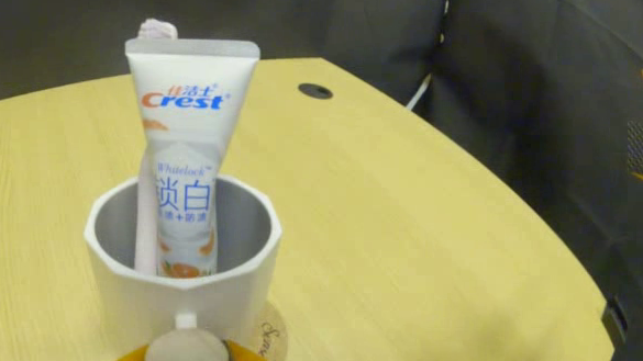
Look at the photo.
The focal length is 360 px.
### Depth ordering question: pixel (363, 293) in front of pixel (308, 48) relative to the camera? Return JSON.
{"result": true}

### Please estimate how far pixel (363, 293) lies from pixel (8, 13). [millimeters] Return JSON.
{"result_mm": 601}

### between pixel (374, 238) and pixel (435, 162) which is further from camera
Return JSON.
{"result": "pixel (435, 162)"}

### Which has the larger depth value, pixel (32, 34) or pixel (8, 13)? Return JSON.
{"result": "pixel (32, 34)"}

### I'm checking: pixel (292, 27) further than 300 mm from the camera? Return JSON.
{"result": true}

